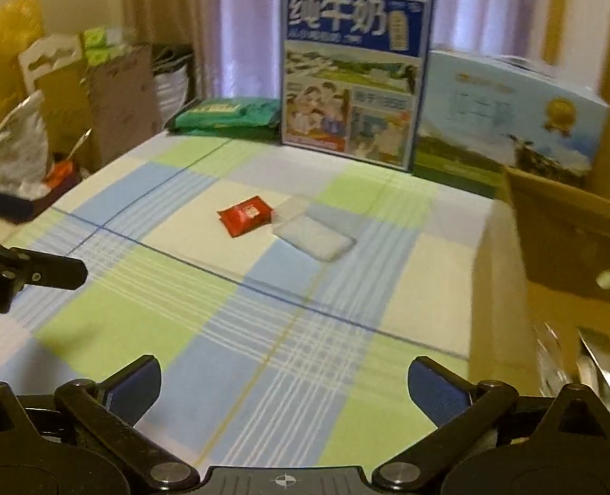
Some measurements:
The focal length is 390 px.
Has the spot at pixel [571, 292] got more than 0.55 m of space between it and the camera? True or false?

False

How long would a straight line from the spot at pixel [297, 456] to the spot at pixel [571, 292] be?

Roughly 0.365 m

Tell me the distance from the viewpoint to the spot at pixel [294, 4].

Roughly 0.503 m

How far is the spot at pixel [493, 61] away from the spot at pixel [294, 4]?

Roughly 0.298 m

